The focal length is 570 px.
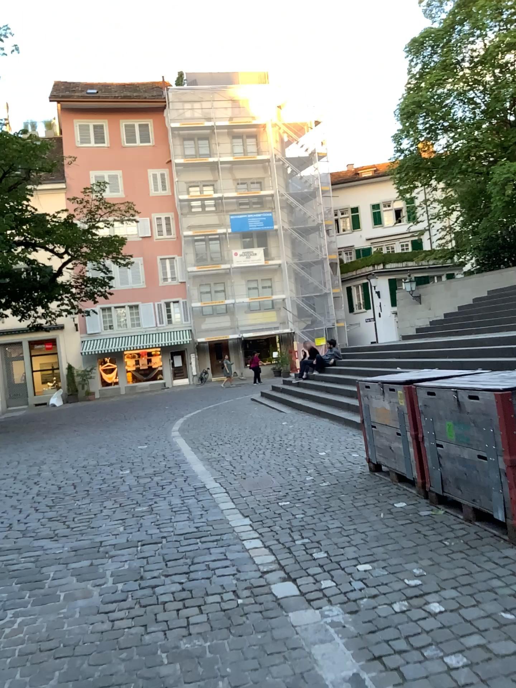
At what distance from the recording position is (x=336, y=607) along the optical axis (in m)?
2.95

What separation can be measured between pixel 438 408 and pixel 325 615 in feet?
6.28

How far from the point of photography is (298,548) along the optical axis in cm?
382

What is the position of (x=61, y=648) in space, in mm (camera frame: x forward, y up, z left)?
(2793, -1514, 949)

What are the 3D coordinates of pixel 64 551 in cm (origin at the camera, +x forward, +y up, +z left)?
(417, -156, 140)

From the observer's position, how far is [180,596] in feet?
10.6

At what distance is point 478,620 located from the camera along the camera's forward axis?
2658mm

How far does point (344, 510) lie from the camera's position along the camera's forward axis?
450 cm

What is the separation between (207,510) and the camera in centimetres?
483

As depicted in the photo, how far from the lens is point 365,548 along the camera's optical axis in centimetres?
369

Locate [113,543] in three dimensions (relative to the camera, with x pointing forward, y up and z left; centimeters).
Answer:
(424, -152, 106)

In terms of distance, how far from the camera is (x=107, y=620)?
304 cm

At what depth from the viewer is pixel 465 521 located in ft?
12.8

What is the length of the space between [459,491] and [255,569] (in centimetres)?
159
